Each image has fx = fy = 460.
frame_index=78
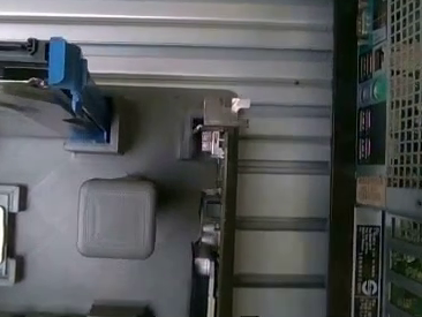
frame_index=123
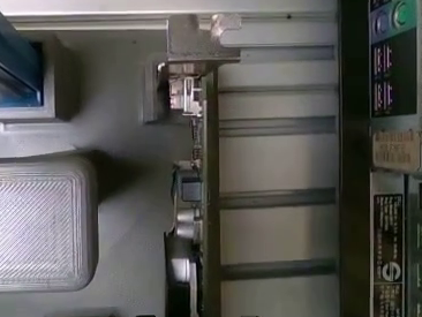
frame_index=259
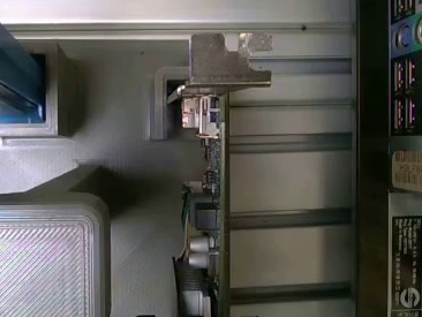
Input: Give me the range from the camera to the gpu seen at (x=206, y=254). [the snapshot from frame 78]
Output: around 0.243m
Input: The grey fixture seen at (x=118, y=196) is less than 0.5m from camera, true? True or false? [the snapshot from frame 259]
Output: true
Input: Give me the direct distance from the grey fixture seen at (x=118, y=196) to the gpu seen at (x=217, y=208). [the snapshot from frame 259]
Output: around 0.081m
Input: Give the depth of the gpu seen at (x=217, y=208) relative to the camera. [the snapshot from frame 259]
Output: around 0.157m
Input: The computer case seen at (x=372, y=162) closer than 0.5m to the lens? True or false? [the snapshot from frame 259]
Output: true
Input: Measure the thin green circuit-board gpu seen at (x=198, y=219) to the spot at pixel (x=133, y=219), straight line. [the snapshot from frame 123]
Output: around 0.081m
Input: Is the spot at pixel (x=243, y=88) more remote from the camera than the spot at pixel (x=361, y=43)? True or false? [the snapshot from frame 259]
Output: false
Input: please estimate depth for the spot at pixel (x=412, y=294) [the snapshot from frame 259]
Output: around 0.234m
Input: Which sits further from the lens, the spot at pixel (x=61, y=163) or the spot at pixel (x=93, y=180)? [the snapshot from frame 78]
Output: the spot at pixel (x=61, y=163)
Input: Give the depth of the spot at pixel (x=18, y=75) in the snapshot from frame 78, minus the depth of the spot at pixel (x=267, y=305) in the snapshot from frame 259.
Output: -0.089m
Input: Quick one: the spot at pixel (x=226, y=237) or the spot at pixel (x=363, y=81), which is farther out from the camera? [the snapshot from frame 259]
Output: the spot at pixel (x=363, y=81)
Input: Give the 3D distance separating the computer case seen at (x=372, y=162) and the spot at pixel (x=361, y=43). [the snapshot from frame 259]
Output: around 0.058m
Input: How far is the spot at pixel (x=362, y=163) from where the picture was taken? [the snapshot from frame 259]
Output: around 0.229m
